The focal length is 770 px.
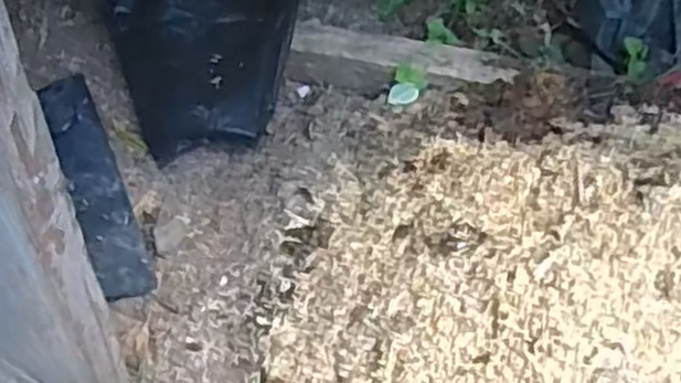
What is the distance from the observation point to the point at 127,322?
0.71m

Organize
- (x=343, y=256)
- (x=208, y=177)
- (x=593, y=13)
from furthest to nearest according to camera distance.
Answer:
(x=593, y=13) > (x=208, y=177) > (x=343, y=256)

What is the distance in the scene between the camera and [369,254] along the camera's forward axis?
0.67 m

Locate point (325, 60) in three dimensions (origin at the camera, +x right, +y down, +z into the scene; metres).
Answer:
(-0.019, -0.148, 0.869)

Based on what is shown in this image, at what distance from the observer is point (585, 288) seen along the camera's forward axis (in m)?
0.53

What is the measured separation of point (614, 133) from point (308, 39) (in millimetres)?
333

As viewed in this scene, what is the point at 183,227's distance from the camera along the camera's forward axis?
759 millimetres

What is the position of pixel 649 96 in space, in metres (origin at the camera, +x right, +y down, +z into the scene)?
(0.326, -0.101, 0.870)

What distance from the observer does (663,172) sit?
576 mm

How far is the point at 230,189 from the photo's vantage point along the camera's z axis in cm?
78.0

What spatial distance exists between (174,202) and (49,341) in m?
0.30

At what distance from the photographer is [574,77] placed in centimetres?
87.3

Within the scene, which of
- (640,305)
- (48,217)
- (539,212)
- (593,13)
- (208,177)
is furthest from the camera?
(593,13)

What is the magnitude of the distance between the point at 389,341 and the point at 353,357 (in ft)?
0.12

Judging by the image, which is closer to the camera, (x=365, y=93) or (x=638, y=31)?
(x=365, y=93)

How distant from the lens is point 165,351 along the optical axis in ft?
2.18

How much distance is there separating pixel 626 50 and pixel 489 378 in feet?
1.98

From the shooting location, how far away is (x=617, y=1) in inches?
41.22

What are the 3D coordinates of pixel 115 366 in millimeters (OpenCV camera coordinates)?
(-174, 136, 575)

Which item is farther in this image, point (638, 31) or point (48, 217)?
point (638, 31)

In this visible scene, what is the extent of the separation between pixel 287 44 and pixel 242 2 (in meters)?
0.09

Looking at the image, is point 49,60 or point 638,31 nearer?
point 49,60

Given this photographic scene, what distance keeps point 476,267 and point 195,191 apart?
0.33m
